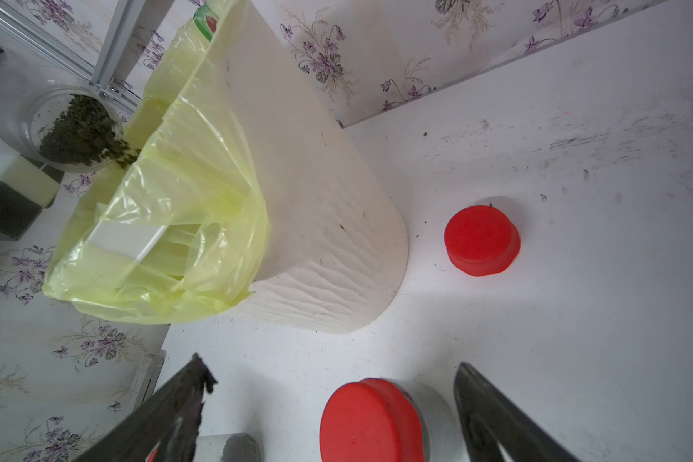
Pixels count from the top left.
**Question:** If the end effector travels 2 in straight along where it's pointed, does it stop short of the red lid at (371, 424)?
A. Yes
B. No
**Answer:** B. No

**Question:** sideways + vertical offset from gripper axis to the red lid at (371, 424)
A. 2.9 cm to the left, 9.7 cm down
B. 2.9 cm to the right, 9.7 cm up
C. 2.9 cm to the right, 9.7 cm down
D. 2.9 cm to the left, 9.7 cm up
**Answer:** C. 2.9 cm to the right, 9.7 cm down

